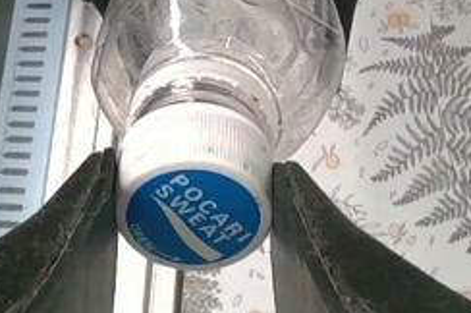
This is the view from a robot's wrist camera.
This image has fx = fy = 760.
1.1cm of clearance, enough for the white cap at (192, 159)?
No

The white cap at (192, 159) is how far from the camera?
It's 13.1cm away.

